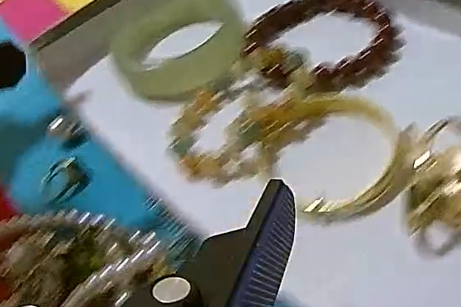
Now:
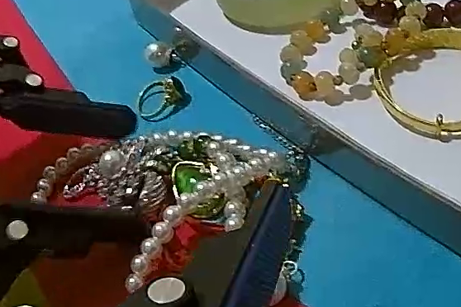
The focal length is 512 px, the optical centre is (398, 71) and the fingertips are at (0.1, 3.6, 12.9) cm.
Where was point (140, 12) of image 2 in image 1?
[48, 82]
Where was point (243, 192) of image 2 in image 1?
[133, 282]
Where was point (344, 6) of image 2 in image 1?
[234, 72]
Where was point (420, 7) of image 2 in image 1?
[305, 74]
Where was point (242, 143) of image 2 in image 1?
[134, 228]
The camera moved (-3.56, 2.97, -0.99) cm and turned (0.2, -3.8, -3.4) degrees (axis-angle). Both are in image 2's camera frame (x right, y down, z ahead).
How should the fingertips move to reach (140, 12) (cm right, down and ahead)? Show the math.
Match in image 1: (48, 82)
Lens distortion: too large to triangulate
Depth by eye ≈ 25.4 cm
Right of the camera ≈ -14.1 cm
Down from the camera ≈ -3.2 cm
From the fingertips = (right, down, depth) - fingertips = (-14.1, -3.2, 25.4) - (0.1, 3.6, 12.9) = (-14.2, -6.8, 12.5) cm
Between the fingers? no
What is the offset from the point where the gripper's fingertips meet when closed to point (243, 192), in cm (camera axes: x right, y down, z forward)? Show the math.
Match in image 1: (133, 282)
Lens distortion: too large to triangulate
Depth by eye ≈ 17.2 cm
Right of the camera ≈ -5.5 cm
Down from the camera ≈ 4.3 cm
From the fingertips = (right, down, depth) - fingertips = (-5.5, 4.3, 17.2) - (0.1, 3.6, 12.9) = (-5.6, 0.7, 4.3) cm
Between the fingers? no
